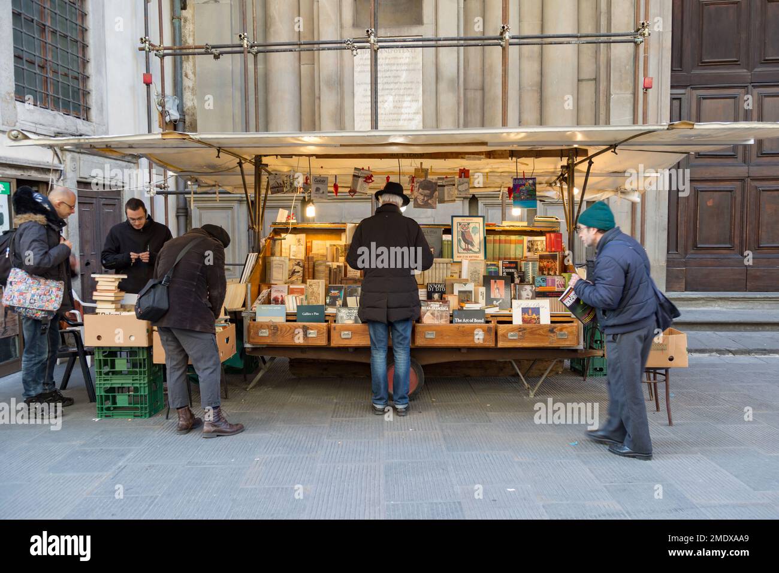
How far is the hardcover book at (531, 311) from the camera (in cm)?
562.5
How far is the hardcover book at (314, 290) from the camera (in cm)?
607.0
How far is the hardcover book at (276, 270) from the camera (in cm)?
628.9
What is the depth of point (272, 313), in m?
5.773
